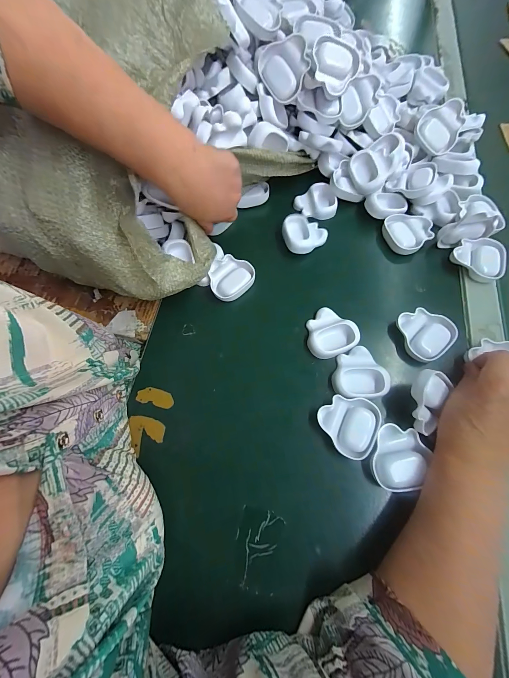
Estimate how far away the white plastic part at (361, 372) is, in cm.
31.9
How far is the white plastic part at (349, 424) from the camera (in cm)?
29.9
